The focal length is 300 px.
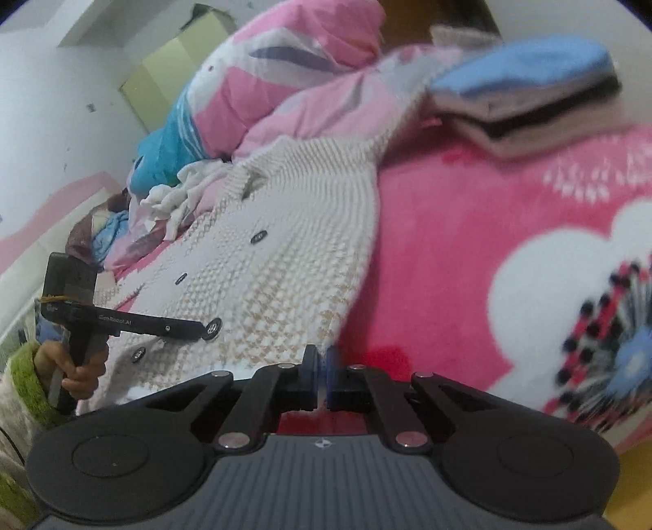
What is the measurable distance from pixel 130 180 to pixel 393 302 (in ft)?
4.018

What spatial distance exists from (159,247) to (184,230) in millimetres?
123

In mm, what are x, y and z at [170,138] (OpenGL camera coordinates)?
(-522, 474, -845)

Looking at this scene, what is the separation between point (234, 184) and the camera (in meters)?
0.662

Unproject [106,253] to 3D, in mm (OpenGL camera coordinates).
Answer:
(-980, 117, -1098)

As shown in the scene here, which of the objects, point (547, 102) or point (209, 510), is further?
point (547, 102)

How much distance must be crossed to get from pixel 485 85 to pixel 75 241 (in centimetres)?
151.5

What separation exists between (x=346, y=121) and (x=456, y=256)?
485 millimetres

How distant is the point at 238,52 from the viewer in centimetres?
64.9

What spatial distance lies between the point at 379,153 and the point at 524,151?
215 mm

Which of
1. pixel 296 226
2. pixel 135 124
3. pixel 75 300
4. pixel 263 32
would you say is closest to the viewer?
pixel 75 300

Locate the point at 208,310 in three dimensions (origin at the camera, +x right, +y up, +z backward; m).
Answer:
(-0.131, -0.035, -0.322)

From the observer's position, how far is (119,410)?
5.7 centimetres

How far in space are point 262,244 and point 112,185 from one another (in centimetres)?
179.2

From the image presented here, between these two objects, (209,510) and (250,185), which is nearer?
(209,510)

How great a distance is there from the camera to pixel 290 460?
0.054 meters

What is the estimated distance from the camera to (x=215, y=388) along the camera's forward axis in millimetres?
78

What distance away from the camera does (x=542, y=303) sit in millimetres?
148

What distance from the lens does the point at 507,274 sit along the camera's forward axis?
0.176m

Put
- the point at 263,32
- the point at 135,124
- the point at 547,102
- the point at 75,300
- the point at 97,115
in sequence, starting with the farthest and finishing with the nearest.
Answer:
the point at 135,124 → the point at 97,115 → the point at 263,32 → the point at 75,300 → the point at 547,102

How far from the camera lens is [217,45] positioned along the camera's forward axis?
5.294 feet

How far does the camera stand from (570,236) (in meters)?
0.163

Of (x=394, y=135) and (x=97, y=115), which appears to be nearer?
(x=394, y=135)
